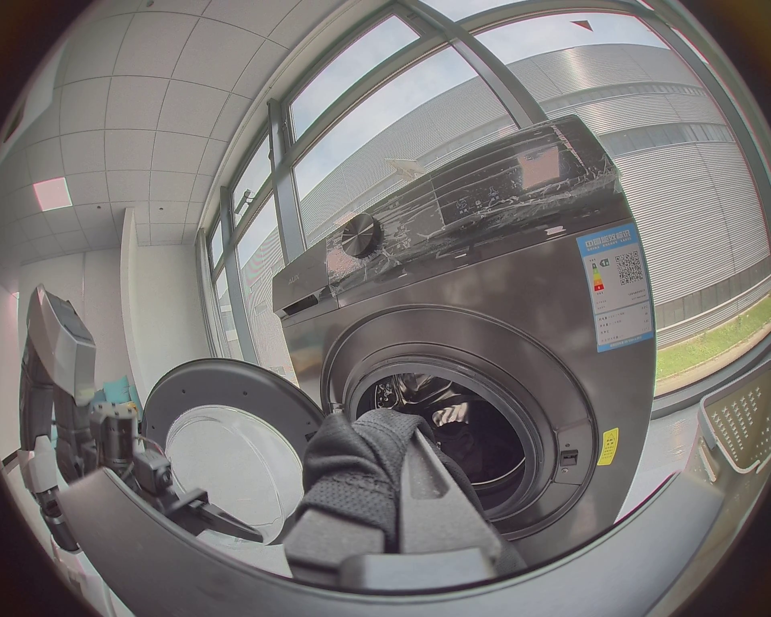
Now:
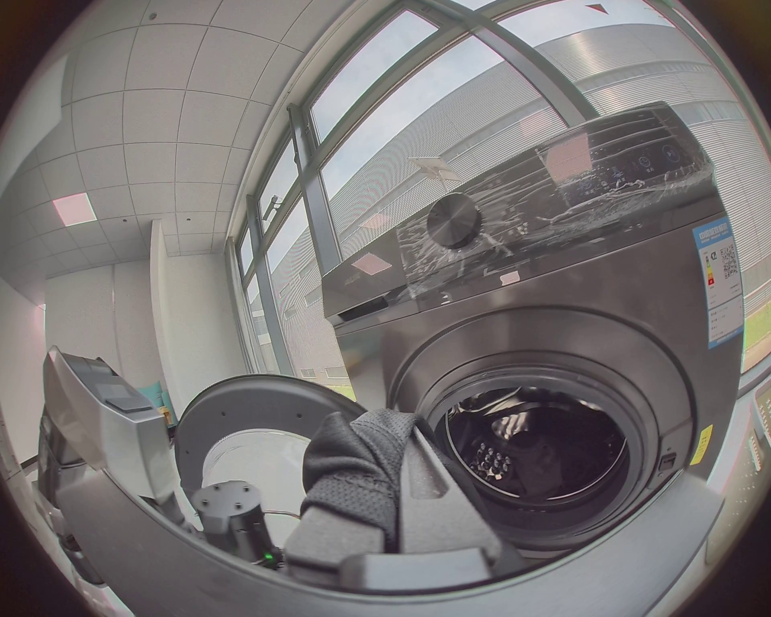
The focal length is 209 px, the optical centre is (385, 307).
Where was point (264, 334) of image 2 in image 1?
[232, 330]
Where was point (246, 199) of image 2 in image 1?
[220, 190]
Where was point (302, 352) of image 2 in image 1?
[268, 347]
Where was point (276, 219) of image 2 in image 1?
[248, 213]
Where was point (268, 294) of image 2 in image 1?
[237, 289]
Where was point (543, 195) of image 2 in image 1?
[425, 215]
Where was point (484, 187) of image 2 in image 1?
[386, 208]
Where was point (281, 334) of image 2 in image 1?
[248, 330]
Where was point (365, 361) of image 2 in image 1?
[304, 351]
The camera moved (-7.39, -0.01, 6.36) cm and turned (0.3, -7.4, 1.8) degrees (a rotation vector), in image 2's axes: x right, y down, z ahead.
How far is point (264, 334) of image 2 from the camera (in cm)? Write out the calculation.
In image 1: (232, 330)
Lens distortion: too large to triangulate
Depth ≈ 286.7 cm
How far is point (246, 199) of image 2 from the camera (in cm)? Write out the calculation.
In image 1: (220, 190)
Lens distortion: too large to triangulate
Depth ≈ 247.9 cm
